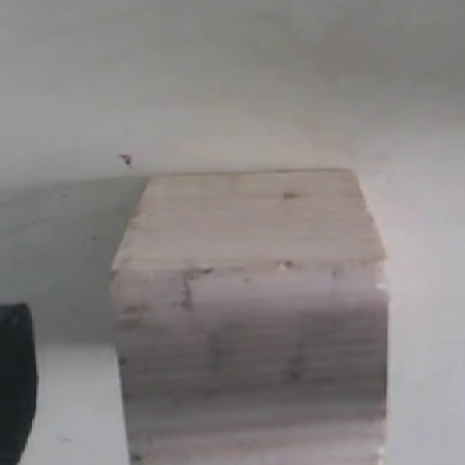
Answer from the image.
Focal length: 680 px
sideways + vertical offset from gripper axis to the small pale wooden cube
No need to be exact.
Left: 5 millimeters, up: 10 millimeters.

